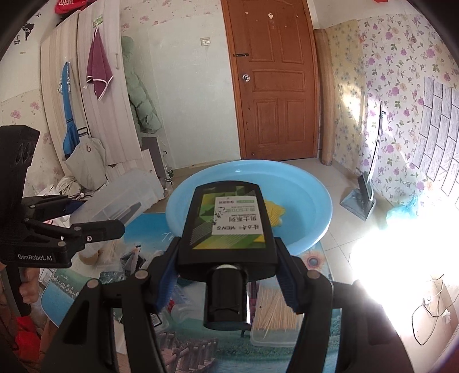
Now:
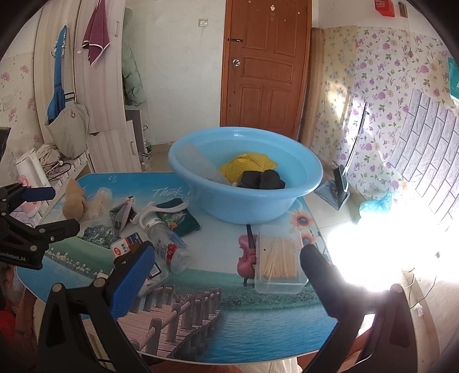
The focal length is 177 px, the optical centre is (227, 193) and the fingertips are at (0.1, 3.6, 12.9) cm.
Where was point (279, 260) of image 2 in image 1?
[279, 312]
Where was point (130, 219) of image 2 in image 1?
[138, 267]
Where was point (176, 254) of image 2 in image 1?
[174, 309]
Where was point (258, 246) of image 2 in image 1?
[258, 299]
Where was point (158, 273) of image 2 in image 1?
[159, 324]
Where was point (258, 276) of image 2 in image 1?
[255, 329]
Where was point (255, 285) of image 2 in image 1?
[251, 337]
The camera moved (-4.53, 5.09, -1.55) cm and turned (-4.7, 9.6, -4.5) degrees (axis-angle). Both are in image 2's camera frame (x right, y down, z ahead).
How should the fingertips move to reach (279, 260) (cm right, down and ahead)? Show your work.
In image 1: (279, 312)
Lens distortion: too large to triangulate
Estimated depth ~ 21.5 cm
Right of the camera ~ 7.0 cm
Down from the camera ~ 8.8 cm
Offset = (right, down, depth) - fingertips = (7.0, 8.8, 21.5) - (0.1, 3.6, 12.9) = (6.9, 5.2, 8.6) cm
Is that point where the fingertips would close? no
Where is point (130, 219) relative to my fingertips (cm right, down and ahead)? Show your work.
In image 1: (138, 267)
Lens distortion: too large to triangulate
Estimated depth ~ 25.4 cm
Right of the camera ~ -15.8 cm
Down from the camera ~ 4.2 cm
Offset = (right, down, depth) - fingertips = (-15.8, 4.2, 25.4) - (0.1, 3.6, 12.9) = (-15.9, 0.6, 12.5) cm
Is that point where the fingertips would close? no
